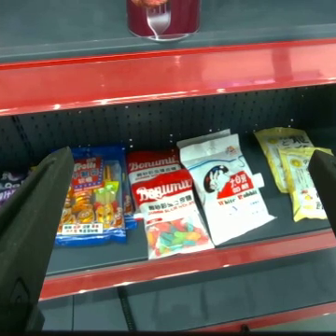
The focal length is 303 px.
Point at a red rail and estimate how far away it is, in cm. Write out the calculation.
Position in the image: (152, 79)
Edge pixels: (168, 50), (172, 98)
Apparent span = sqrt((172 - 168)^2 + (98 - 50)^2) = 48 px
True span: about 3.9 cm
Distance from the camera = focal length * true span / apparent span = 303 * 3.9 / 48 = 24.6 cm
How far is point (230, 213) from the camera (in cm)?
60.8
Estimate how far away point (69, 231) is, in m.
0.568
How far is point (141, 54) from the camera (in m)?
0.247
